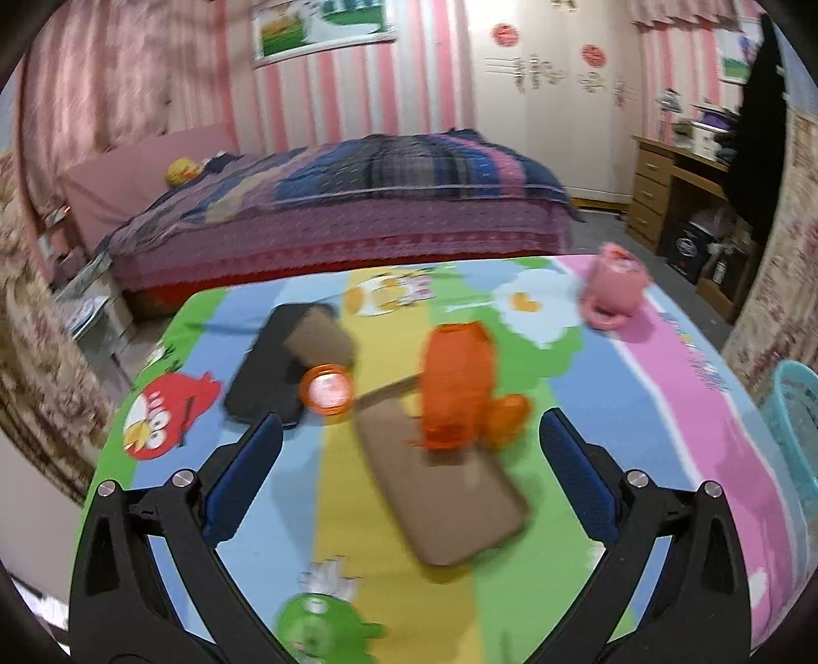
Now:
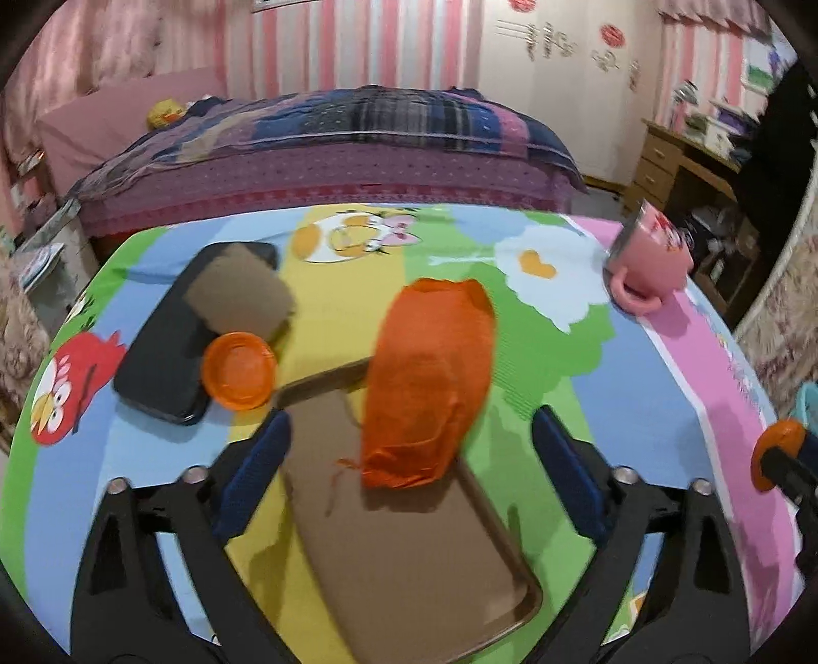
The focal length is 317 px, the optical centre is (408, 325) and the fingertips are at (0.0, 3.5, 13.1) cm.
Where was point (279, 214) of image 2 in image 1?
[326, 278]
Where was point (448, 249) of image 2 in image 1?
[459, 298]
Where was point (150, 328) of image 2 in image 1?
[248, 366]
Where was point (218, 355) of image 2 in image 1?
[311, 380]
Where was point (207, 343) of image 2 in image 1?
[302, 373]
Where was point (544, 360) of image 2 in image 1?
[527, 368]
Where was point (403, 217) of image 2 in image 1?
[424, 277]
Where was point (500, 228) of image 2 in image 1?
[496, 276]
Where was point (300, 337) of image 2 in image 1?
[364, 366]
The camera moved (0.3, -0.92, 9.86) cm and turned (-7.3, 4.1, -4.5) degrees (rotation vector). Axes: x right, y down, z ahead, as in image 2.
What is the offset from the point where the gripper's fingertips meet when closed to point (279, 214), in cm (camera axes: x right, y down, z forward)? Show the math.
Match in image 1: (326, 278)
Lens distortion: too large to triangulate
Estimated depth ≈ 28.8 cm
Right of the camera ≈ -13.1 cm
Down from the camera ≈ -11.2 cm
Offset = (right, down, depth) - fingertips = (-13.1, -11.2, 28.8) - (0.0, 3.5, 13.1) = (-13.1, -14.7, 15.7) cm
Between the fingers? no
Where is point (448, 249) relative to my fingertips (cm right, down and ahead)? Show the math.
Match in image 1: (459, 298)
Lens distortion: too large to triangulate
Estimated depth ≈ 25.0 cm
Right of the camera = (x - centre x) * depth / focal length = (448 - 408) * 25.0 / 317 = 3.2 cm
Down from the camera = (y - centre y) * depth / focal length = (249 - 325) * 25.0 / 317 = -6.0 cm
Offset = (right, down, depth) - fingertips = (3.2, -6.0, 25.0) - (0.0, 3.5, 13.1) = (3.2, -9.5, 11.9) cm
Between the fingers? no
